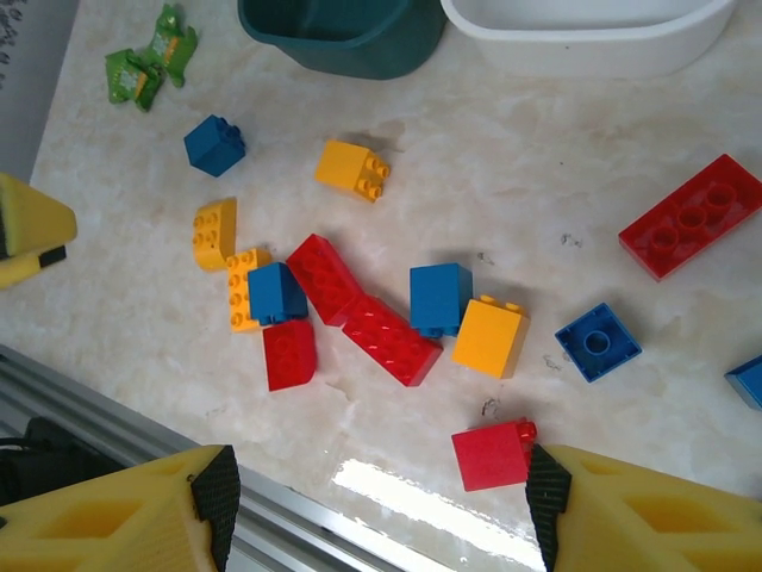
How much distance lies between the yellow lego brick at 493,328 and the blue brick at 599,344, point to point? Answer in a sentence.
The blue brick at 599,344 lies at a distance from the yellow lego brick at 493,328 of about 5.6 cm.
Estimate the physical length of the yellow-orange block at 216,219 from the picture. Answer in a sentence.
Taking its longest dimension, the yellow-orange block at 216,219 measures about 6.0 cm.
I'm curious how wide the blue brick at 599,344 is. Answer in a sentence.
To grasp the blue brick at 599,344, the gripper must open about 3.1 cm.
How wide must the gripper open to fit around the yellow-orange block at 216,219? Answer in a sentence.
Side to side, the width of the yellow-orange block at 216,219 is about 3.5 cm.
Is the yellow lego brick at 493,328 nearer to the camera than the yellow-orange block at 216,219, or the other way round? Answer in a sentence.
Comparing the yellow-orange block at 216,219 with the yellow lego brick at 493,328, the nearer to the camera is the yellow lego brick.
